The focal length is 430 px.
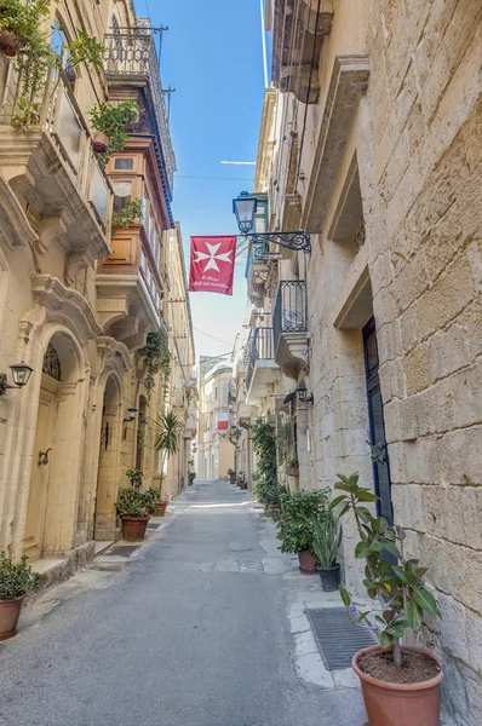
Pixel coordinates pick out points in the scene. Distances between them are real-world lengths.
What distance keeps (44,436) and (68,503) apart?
3.29ft

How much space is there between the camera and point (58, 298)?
532cm

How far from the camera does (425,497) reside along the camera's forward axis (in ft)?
8.26

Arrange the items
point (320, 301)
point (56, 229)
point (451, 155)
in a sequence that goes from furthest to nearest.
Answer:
point (320, 301)
point (56, 229)
point (451, 155)

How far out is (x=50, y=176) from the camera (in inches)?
185

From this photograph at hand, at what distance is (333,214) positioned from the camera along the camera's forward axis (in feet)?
16.6

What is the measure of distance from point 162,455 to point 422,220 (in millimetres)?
13057

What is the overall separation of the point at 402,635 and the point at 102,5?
34.6 feet

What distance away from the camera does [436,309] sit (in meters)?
2.37

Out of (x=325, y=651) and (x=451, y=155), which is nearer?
(x=451, y=155)

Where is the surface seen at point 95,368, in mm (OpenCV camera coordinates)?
(-2413, 90, 7113)

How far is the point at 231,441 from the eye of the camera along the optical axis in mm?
34969

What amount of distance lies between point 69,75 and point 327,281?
5.24 meters

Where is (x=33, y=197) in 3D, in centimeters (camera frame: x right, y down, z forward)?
(-240, -191, 497)

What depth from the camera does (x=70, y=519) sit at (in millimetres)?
5938

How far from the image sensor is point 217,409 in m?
46.1

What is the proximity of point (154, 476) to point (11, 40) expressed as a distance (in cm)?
1089

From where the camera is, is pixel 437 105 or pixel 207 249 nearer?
pixel 437 105

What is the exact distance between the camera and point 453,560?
220 cm

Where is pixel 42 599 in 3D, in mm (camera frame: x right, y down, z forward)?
(-2192, 2621, 4762)

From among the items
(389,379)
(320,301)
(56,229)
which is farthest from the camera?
(320,301)

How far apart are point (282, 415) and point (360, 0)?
9235mm

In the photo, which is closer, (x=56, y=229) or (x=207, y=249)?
(x=56, y=229)
